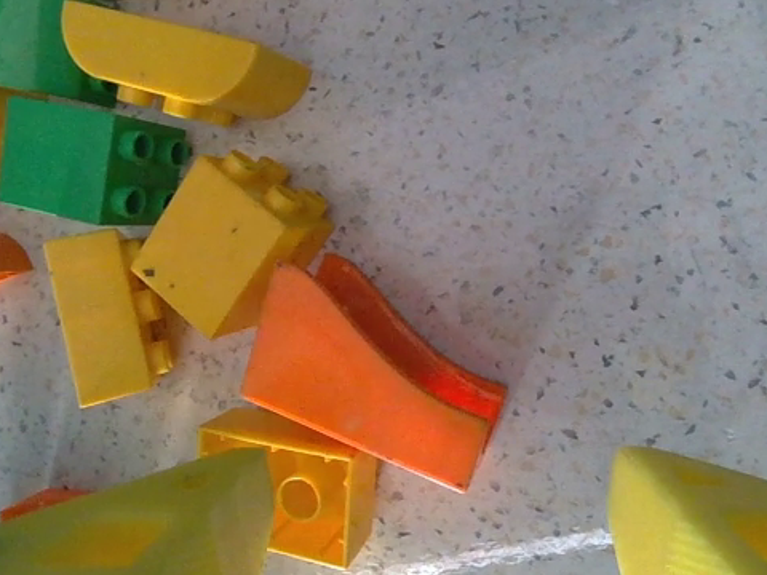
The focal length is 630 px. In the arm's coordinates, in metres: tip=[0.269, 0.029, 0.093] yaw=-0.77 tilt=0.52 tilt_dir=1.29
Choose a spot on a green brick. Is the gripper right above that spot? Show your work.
Green brick: at (95, 166)
Where the gripper would land: (517, 368)
Error right in the image ≈ -0.112 m
Error up in the image ≈ 0.058 m
Image right, in the arm's axes = (cos(yaw), sin(yaw)) = (cos(-0.77), sin(-0.77)) = (0.718, -0.696)
Image up, in the arm's axes = (-sin(yaw), cos(yaw)) = (0.696, 0.718)
Move = error right * image right + error up * image up = -0.112 * (0.718, -0.696) + 0.058 * (0.696, 0.718) = (-0.040, 0.120) m
New position = tip + move = (0.269, 0.029) + (-0.040, 0.120) = (0.229, 0.149) m
Length of the move = sqrt((-0.040)^2 + 0.120^2) = 0.126 m
Lined up (within 0.02 m)? 0.126 >= 0.02, so no
